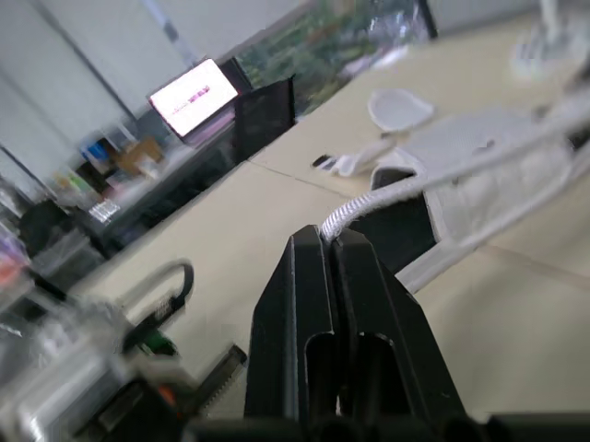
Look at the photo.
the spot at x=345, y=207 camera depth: 8.9 centimetres
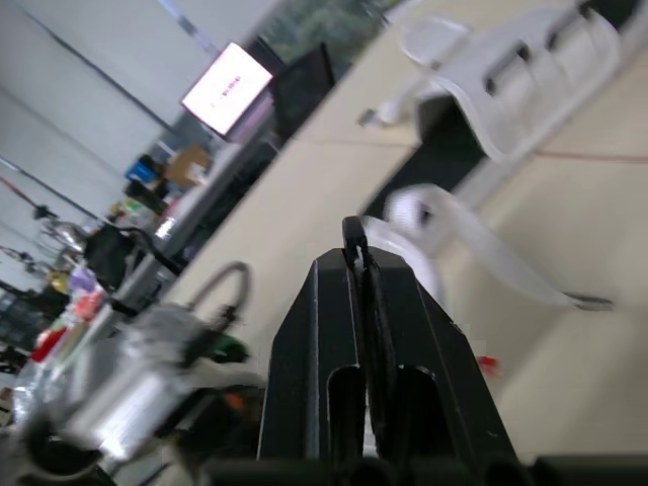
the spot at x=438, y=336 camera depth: 6.7 centimetres
